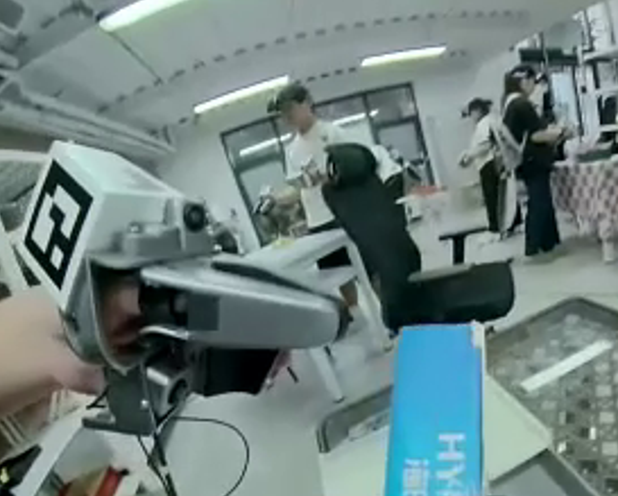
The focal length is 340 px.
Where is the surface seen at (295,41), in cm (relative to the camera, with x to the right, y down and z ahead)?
(-30.4, -244.4, 414.7)

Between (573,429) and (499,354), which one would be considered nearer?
(573,429)

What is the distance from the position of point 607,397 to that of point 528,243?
261.0 cm

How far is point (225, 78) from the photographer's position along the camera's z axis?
4.390m

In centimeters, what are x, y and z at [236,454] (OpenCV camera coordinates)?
(-46.3, 106.3, 173.1)

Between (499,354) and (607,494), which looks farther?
(499,354)

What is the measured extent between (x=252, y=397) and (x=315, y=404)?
0.601m

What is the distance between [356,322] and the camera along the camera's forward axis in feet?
8.444

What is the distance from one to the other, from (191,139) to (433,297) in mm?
5507

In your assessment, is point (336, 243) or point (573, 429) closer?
point (573, 429)

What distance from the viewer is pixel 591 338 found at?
1.465 feet

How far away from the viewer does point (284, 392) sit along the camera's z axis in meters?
2.121

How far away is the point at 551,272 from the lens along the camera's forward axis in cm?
212.1

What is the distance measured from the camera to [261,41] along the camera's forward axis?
3.931 metres

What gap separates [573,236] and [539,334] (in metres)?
2.941

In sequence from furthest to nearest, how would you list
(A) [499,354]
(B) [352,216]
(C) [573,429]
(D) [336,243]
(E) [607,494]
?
(D) [336,243]
(B) [352,216]
(A) [499,354]
(C) [573,429]
(E) [607,494]

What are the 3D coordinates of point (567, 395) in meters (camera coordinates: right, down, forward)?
(0.366, 0.210, 0.366)

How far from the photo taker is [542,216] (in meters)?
2.373

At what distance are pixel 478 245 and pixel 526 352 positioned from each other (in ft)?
10.419

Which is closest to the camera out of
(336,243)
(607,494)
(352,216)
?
(607,494)

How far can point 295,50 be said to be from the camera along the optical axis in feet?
13.863

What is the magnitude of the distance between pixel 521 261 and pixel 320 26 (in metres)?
3.421

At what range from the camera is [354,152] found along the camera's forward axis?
1.417 metres
